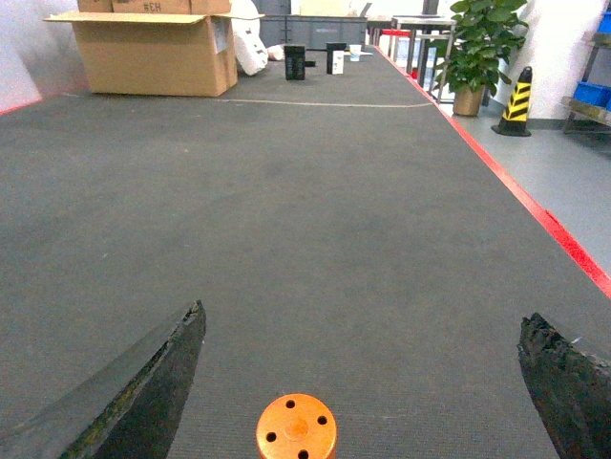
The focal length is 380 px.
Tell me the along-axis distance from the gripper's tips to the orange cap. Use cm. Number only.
5.8
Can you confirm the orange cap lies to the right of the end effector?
No.
